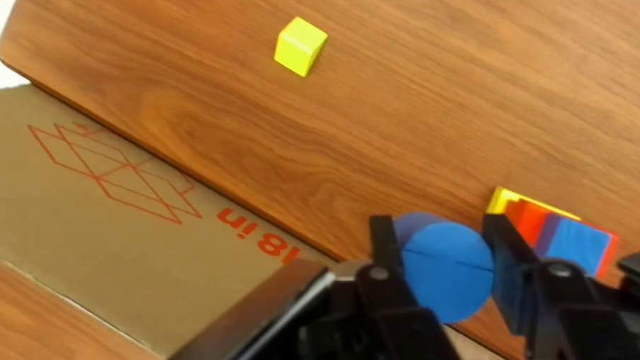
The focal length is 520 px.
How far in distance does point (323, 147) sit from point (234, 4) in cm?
13.8

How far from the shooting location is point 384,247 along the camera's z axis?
14.0cm

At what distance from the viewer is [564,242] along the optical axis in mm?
292

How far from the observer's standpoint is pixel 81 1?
460 mm

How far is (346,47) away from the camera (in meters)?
0.42

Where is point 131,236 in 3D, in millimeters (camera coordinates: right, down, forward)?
(-132, 40, 375)

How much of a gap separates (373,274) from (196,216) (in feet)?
1.08

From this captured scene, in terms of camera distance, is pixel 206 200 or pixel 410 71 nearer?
pixel 410 71

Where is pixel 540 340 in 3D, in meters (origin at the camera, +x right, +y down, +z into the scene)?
(0.052, 0.038, 0.118)

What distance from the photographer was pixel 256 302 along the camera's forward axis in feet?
0.37

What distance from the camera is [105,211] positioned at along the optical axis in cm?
38.8

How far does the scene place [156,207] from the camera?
421 mm

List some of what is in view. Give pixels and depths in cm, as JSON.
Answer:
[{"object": "tall cardboard sheet", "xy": [46, 171], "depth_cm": 39.9}, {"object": "blue cylinder", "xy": [448, 280], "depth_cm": 15.4}, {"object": "blue cube", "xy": [574, 243], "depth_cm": 29.1}]

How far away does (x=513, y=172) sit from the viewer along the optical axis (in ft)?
1.33

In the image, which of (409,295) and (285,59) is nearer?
(409,295)

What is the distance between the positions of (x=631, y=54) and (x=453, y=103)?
13.7 centimetres

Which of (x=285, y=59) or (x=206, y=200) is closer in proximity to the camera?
(x=285, y=59)

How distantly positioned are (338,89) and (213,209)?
14.8 centimetres
